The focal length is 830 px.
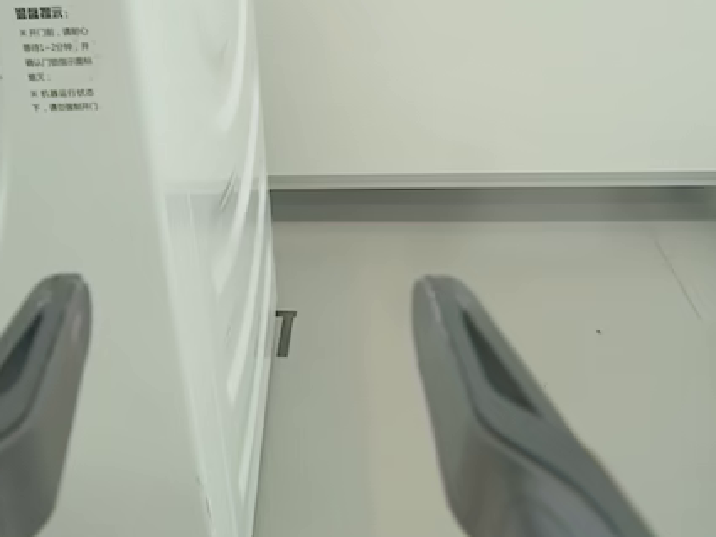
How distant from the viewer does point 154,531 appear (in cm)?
44.6

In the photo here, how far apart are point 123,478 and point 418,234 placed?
66.2 cm

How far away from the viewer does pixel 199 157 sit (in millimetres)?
422

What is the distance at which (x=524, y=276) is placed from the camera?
0.953 meters

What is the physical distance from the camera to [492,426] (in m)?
0.090

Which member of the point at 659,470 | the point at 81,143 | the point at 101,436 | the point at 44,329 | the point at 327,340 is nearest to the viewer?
the point at 44,329

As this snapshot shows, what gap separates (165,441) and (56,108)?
182mm

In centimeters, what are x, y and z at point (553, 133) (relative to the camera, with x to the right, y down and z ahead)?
(21.0, -15.0, 97.6)

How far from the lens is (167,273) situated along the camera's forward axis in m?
0.361

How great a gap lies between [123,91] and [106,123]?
15mm

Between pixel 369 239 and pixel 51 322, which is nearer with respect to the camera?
pixel 51 322

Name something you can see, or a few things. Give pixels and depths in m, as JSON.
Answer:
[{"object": "white washing machine", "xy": [152, 123], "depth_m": 0.327}]

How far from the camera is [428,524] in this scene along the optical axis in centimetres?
64.7

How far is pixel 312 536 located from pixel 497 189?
0.608 metres

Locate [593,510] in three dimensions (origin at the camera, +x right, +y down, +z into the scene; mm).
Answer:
(21, 23, 80)

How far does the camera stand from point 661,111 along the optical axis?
97.0cm

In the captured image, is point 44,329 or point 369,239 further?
point 369,239

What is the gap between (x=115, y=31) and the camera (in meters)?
0.304
